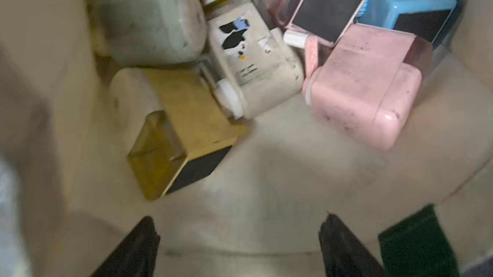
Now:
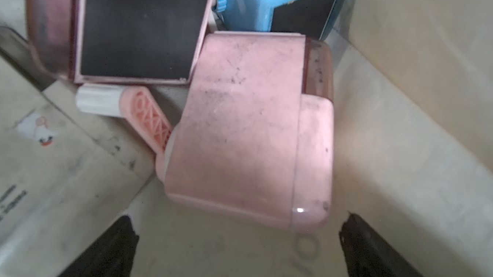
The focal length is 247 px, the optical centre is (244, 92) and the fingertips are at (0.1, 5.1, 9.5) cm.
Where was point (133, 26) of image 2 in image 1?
[322, 7]
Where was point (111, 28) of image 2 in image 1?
[312, 5]
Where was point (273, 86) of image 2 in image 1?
[386, 55]
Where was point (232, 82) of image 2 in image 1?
[361, 49]
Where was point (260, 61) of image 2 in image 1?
[381, 42]
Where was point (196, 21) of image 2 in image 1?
[351, 12]
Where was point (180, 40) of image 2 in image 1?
[340, 20]
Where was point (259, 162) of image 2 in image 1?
[365, 86]
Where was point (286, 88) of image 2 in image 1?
[393, 58]
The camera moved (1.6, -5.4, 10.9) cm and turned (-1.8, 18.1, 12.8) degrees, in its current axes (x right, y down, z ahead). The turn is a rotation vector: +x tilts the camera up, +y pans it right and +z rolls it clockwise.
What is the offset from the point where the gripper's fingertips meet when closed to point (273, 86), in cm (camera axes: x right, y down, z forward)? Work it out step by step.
Same point in image 1: (386, 55)
Lens distortion: small, but non-square pixels can throw off triangulation
Estimated depth ~ 11.6 cm
Right of the camera = (x - centre x) * depth / focal length = (273 - 244) * 11.6 / 247 = 1.4 cm
Down from the camera = (y - centre y) * depth / focal length = (86 - 92) * 11.6 / 247 = -0.3 cm
Offset = (right, down, depth) - fingertips = (1.4, -0.3, 11.6) - (0.1, 5.1, 9.5) = (1.3, -5.4, 2.1) cm
Between the fingers? no
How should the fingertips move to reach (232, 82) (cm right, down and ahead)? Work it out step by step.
Same point in image 1: (361, 49)
Lens distortion: small, but non-square pixels can throw off triangulation
Estimated depth ~ 12.2 cm
Right of the camera = (x - centre x) * depth / focal length = (232 - 244) * 12.2 / 247 = -0.6 cm
Down from the camera = (y - centre y) * depth / focal length = (82 - 92) * 12.2 / 247 = -0.5 cm
Offset = (right, down, depth) - fingertips = (-0.6, -0.5, 12.2) - (0.1, 5.1, 9.5) = (-0.7, -5.6, 2.7) cm
Between the fingers? no
